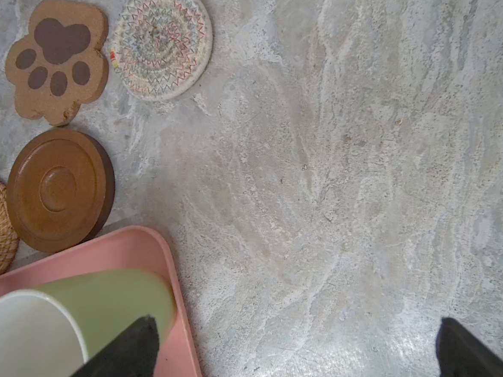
> Could you tell me how far to the left or right the tray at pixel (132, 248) is from the fingers?
14.8 cm left, roughly.
> Does the paw coaster at pixel (55, 61) appear on the right-hand side relative to the gripper? True or false?
False.
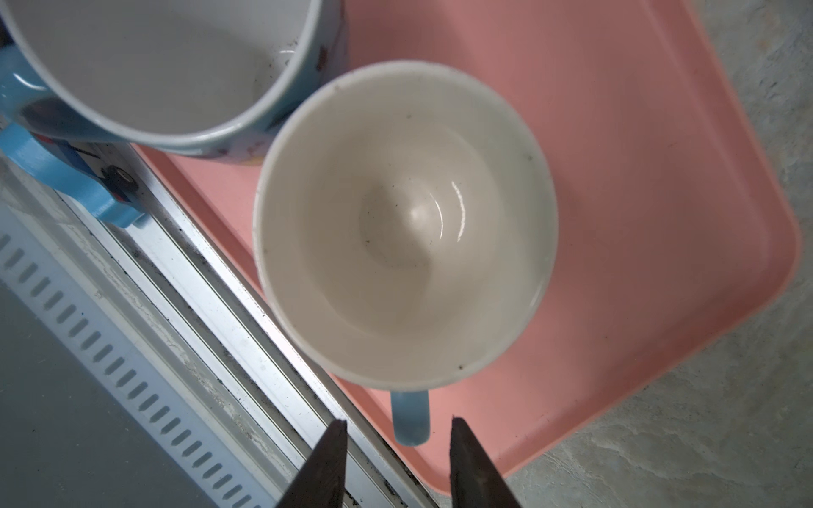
> Could you tell me how far to the left or right the light blue mug at pixel (80, 89) is from the fingers?
8.4 cm left, roughly.
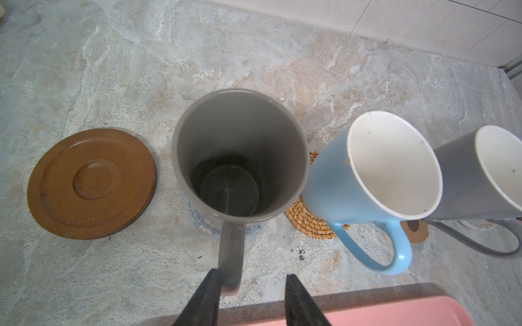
> Could you tell me how far to the left or right the light blue cup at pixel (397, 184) is from the fingers?
13.1 cm right, roughly.
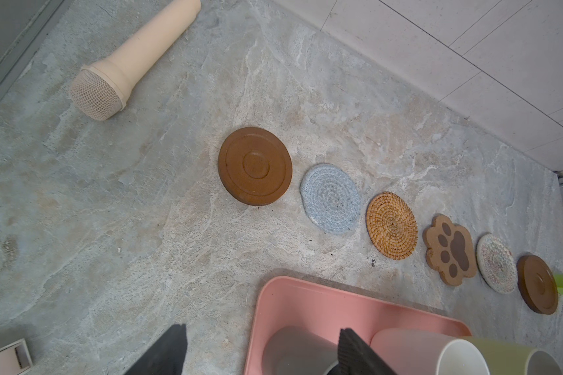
> Could you tell me how far to the left or right the green cup is from the fingers?
27.8 cm right, roughly.
